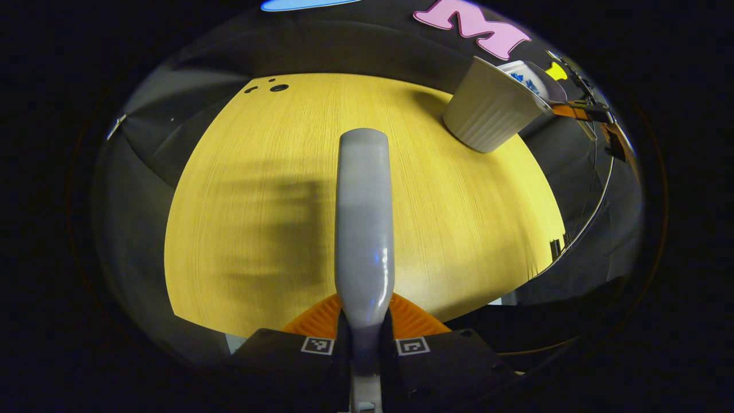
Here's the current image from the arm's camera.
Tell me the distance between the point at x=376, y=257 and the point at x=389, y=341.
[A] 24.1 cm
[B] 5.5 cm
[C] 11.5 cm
[B]
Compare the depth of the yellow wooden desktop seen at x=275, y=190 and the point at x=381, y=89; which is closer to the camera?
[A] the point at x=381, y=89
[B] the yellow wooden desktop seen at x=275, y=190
[B]
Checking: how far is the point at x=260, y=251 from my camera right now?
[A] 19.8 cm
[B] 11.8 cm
[A]
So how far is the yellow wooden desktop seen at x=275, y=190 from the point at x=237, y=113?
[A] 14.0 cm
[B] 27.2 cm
[B]
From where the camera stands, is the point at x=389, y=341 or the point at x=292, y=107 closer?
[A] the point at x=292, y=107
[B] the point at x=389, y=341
[B]
